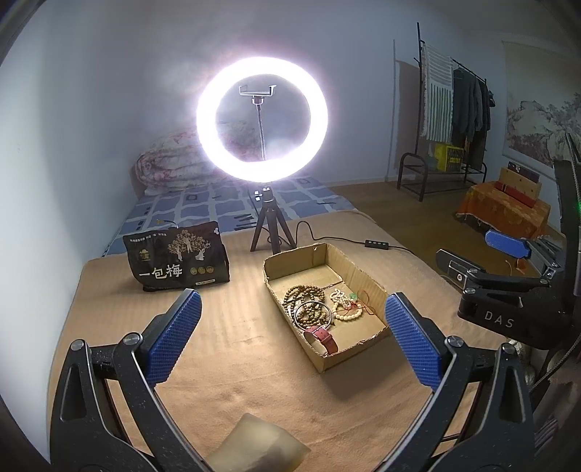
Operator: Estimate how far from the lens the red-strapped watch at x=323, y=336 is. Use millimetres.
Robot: Roughly 298 mm.
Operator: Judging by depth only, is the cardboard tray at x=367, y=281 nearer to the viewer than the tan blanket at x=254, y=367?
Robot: no
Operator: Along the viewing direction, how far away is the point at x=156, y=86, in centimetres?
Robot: The depth is 108.6 cm.
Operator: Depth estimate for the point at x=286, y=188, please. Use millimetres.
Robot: It's about 1071 mm away.
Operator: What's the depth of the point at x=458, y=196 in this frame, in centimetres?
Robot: 189.0 cm.
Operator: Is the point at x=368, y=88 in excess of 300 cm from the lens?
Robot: no
